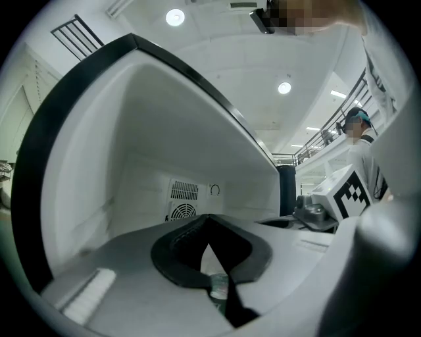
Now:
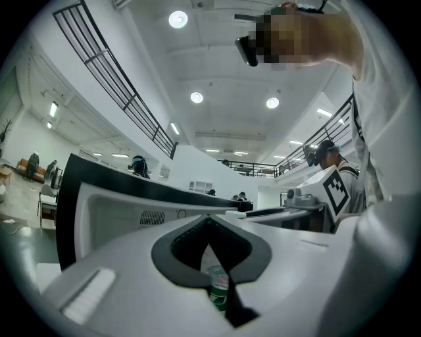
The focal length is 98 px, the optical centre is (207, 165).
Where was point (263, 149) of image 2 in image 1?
[279, 138]
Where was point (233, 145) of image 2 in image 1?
hidden
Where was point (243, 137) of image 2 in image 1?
[258, 128]
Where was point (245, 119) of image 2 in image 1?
[258, 108]
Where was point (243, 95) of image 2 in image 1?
[252, 83]
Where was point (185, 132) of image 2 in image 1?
hidden
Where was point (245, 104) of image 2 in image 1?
[256, 93]
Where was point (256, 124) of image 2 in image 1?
[269, 112]
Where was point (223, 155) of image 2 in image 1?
hidden
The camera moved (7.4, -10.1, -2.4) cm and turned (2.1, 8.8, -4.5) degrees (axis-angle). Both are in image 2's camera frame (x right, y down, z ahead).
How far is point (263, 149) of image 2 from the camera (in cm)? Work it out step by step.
In image 1: (279, 138)
Lens distortion: too large to triangulate
Depth by eye ≈ 735.0 cm
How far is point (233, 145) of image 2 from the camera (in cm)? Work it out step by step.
In image 1: hidden, so can't triangulate
Depth by eye ≈ 773.5 cm
